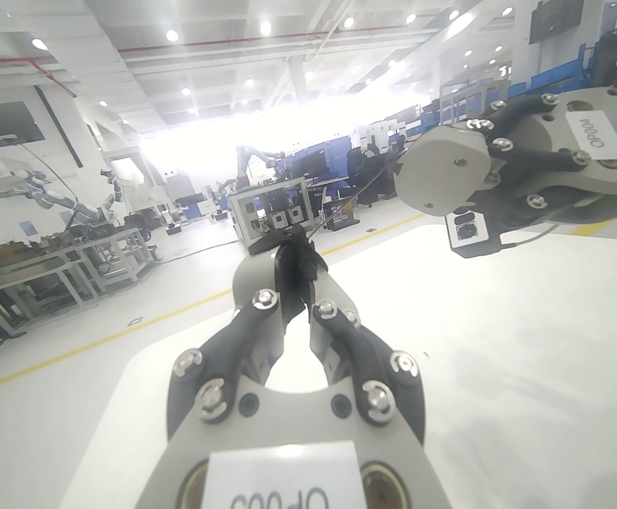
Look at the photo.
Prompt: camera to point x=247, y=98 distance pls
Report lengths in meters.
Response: The depth is 6.463 meters.

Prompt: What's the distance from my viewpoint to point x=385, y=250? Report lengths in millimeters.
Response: It's about 688 millimeters away.

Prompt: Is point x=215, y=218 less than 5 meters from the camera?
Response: No

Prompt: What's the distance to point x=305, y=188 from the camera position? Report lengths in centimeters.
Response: I'd say 354.6 centimeters.

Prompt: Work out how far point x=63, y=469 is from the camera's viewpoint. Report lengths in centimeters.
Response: The camera is 99.4 centimeters from point x=63, y=469.

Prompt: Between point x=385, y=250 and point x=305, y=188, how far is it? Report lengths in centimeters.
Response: Close to 305.0 centimeters.

